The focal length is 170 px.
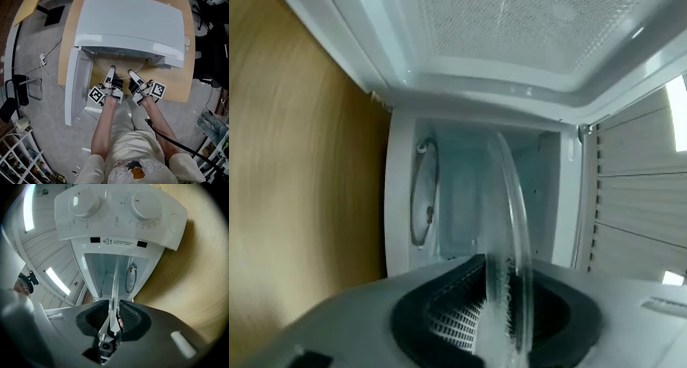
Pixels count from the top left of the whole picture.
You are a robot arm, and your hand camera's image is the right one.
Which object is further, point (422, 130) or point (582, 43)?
point (422, 130)

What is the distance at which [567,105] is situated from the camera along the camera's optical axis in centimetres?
11.9

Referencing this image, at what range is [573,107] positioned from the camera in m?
0.119

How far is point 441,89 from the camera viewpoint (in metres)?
0.125

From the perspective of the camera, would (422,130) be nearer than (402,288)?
No

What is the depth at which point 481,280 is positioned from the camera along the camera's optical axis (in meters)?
0.100

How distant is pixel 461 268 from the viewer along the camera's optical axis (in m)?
0.092

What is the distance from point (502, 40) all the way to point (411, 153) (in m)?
0.138

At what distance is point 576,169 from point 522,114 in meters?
0.097

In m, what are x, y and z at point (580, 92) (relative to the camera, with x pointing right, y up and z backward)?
(0.101, 0.077, -0.105)

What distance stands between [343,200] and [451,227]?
1.001ft

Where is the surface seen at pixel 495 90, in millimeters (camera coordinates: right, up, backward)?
(29, 76, -121)

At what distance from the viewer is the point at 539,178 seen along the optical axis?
0.235 meters

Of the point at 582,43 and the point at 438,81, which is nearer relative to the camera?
the point at 582,43

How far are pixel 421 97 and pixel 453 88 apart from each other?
1.22 inches

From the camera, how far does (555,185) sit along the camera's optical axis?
0.178 m

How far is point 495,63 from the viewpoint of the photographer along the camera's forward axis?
98mm

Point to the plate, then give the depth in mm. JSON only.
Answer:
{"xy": [509, 260], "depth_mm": 93}
